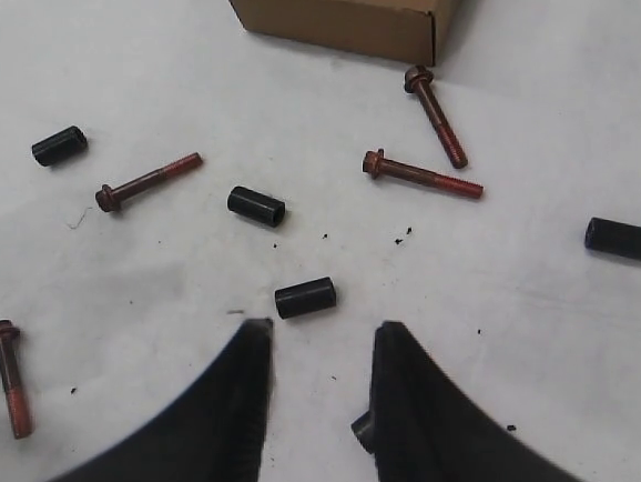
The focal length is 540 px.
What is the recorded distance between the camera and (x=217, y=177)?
372 millimetres

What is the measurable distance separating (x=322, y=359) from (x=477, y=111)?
0.183 metres

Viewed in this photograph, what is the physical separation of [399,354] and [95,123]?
1.187 feet

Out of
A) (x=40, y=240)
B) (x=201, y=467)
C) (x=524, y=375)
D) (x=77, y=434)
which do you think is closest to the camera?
(x=201, y=467)

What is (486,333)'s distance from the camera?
304mm

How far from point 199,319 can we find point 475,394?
0.550 feet

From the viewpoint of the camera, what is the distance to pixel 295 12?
0.364 m

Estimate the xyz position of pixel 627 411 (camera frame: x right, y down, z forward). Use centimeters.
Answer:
(15.4, 8.5, 27.9)

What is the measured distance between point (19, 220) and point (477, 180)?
0.318 metres

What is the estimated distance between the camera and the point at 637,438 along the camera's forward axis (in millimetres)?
274

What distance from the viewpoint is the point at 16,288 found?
376 mm

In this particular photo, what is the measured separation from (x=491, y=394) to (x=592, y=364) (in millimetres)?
54

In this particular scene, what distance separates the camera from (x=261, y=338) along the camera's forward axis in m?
0.110

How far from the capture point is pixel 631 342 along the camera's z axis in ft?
0.945

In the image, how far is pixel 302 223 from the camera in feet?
1.140

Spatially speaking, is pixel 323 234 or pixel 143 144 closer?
pixel 323 234

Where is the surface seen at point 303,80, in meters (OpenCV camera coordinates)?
(-0.012, -0.114, 0.382)

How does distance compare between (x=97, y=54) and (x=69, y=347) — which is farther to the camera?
(x=97, y=54)

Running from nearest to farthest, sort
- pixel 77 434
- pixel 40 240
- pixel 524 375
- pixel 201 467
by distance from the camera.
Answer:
pixel 201 467, pixel 524 375, pixel 77 434, pixel 40 240

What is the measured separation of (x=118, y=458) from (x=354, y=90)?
13.06 inches

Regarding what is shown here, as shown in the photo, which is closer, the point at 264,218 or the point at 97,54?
the point at 264,218

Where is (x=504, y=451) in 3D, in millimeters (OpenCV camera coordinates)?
(27, 31, 83)

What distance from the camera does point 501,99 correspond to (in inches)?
13.61
